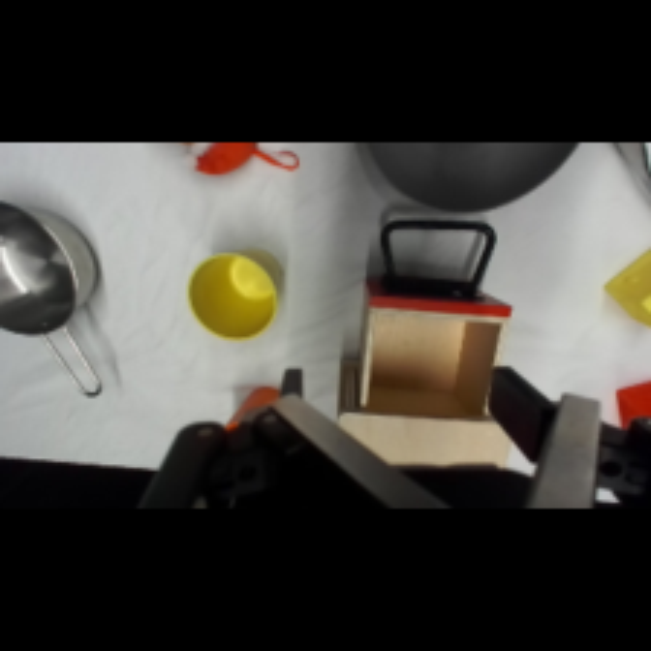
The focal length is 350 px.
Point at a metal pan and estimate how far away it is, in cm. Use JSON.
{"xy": [454, 178], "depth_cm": 32.3}
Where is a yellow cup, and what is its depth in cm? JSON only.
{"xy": [233, 297], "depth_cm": 38.0}
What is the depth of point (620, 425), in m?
0.425
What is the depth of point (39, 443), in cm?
49.4
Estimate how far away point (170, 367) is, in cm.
43.3
